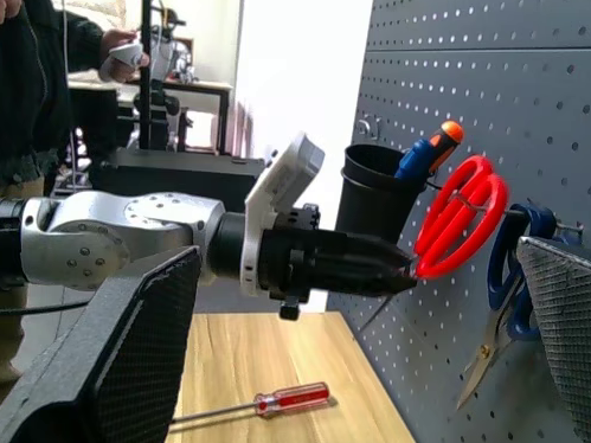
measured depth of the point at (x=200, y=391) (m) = 0.520
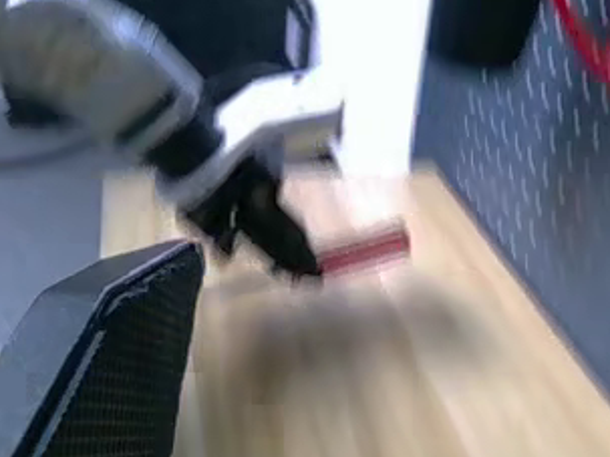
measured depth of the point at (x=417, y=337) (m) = 0.499
